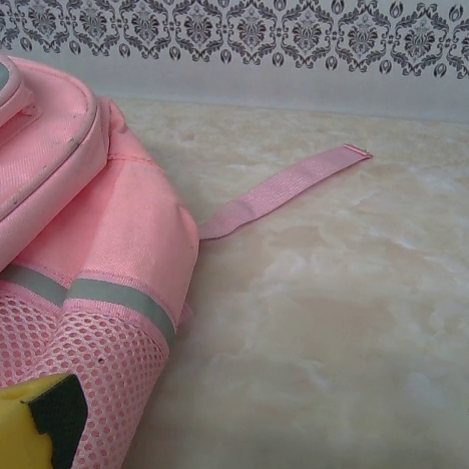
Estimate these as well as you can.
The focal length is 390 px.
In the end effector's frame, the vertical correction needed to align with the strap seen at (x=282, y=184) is 3 cm down.
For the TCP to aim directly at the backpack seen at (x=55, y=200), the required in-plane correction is 10 cm left and 1 cm up.
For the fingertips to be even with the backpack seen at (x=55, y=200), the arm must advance 9 cm.
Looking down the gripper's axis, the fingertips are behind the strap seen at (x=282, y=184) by 24 cm.
